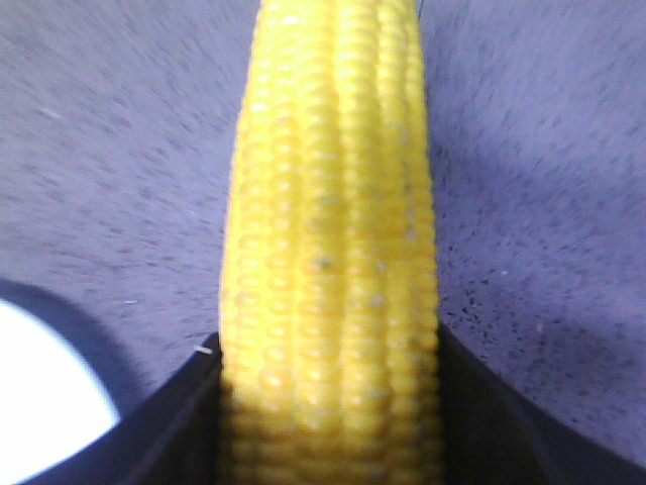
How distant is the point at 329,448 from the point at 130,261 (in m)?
0.160

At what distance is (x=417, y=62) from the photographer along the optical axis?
108mm

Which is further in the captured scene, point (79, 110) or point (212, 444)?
point (79, 110)

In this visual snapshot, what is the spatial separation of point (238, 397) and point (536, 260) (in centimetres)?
16.0

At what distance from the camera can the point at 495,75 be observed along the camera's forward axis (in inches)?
8.76

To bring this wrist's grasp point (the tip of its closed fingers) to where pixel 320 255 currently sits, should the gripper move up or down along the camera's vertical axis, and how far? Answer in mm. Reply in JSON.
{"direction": "up", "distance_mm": 28}

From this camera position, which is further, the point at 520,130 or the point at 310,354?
the point at 520,130

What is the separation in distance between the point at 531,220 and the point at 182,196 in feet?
0.494

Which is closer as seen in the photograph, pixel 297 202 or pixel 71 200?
pixel 297 202

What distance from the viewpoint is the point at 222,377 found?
0.307 ft

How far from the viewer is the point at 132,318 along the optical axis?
0.694 ft

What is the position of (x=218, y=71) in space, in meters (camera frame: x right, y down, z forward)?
(-0.046, -0.073, 0.229)

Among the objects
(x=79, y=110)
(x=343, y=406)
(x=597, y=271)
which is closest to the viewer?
(x=343, y=406)

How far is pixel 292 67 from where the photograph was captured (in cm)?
9.9

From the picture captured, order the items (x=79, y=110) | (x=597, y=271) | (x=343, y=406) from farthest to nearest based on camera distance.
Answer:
(x=79, y=110)
(x=597, y=271)
(x=343, y=406)

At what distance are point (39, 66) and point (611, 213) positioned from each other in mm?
263

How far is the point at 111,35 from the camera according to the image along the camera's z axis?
0.234 m

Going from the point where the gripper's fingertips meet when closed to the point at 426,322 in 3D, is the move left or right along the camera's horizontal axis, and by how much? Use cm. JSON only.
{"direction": "right", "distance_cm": 1.7}

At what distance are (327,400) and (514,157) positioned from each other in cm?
16.8

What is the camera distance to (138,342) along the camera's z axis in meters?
0.210

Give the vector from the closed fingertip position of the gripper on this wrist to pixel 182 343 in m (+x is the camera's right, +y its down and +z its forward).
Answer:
(-0.061, 0.015, 0.092)

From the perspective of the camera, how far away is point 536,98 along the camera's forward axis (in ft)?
0.721

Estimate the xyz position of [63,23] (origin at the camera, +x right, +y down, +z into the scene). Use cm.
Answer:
(-12.1, -9.8, 23.7)

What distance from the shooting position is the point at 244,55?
0.230 meters

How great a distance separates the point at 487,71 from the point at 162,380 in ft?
0.634

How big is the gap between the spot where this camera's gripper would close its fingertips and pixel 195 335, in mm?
108

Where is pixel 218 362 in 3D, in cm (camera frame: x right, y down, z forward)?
(-2.0, 2.6, 9.7)
